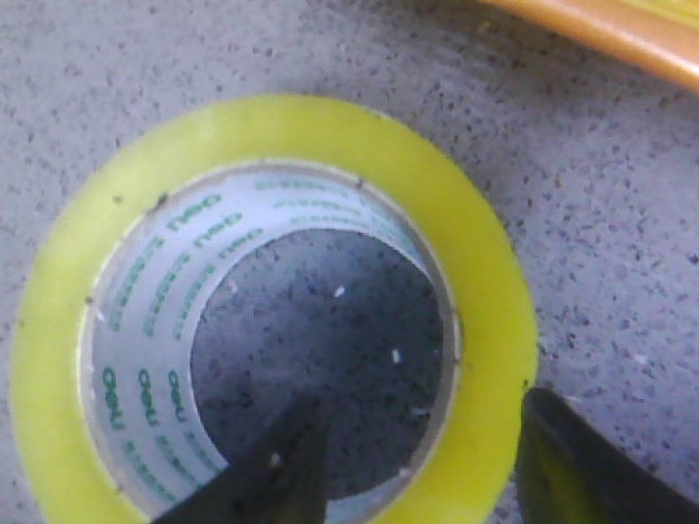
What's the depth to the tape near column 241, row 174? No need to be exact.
around 0.14 m
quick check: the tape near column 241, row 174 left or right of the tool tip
left
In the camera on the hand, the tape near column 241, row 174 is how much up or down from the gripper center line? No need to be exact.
up: 0.05 m
